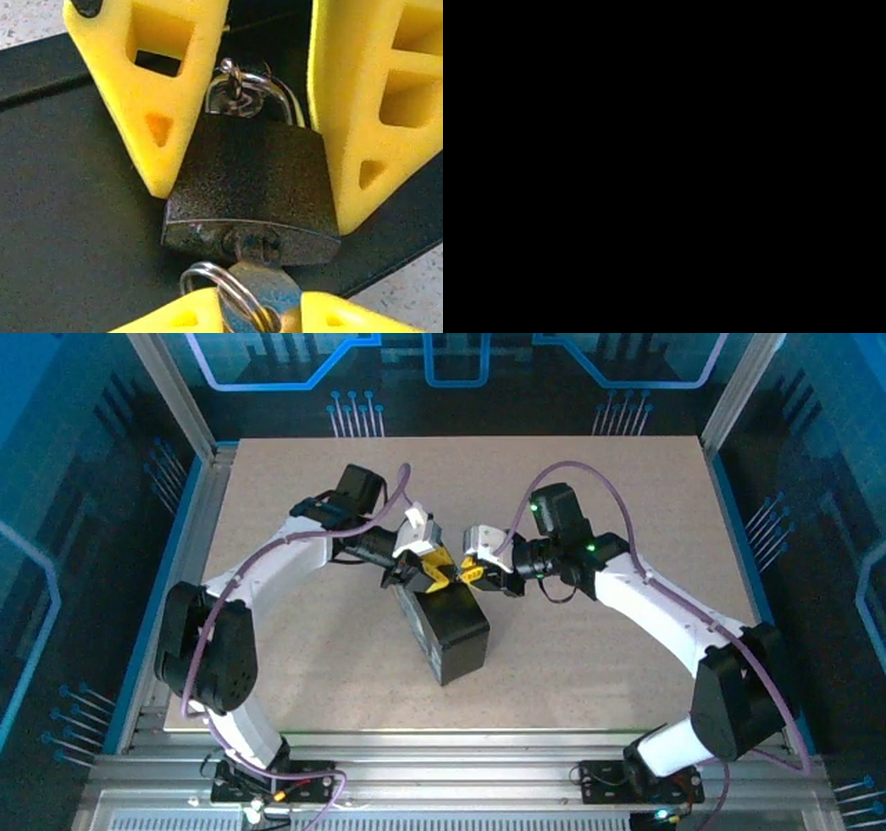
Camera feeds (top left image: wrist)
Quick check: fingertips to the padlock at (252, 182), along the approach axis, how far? 0.6 in
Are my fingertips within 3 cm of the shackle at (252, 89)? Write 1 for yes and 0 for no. 0
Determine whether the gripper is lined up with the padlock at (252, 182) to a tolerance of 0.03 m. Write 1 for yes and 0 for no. 1
